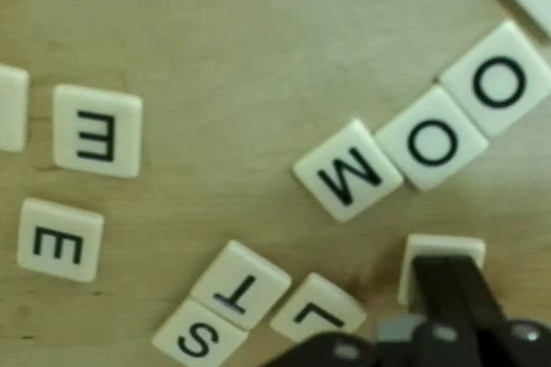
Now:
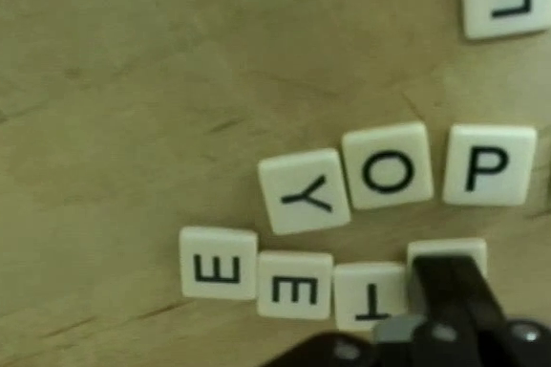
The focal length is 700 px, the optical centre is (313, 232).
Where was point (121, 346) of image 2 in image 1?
out of view
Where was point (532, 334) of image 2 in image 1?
on the gripper
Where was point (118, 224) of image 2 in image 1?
out of view
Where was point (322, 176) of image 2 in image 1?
out of view
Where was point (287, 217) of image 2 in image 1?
out of view
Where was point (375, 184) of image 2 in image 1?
out of view
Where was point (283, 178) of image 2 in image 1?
out of view
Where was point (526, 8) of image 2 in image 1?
out of view
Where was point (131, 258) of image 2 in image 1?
out of view
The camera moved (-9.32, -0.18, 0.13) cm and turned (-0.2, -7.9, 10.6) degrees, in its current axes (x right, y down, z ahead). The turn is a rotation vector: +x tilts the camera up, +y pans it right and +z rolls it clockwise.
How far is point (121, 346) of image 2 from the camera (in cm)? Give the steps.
In image 1: out of view, so can't triangulate
Depth ≈ 19.1 cm
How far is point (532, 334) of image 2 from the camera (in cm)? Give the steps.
In image 1: it moves with the camera, so can't triangulate
Depth ≈ 12.7 cm
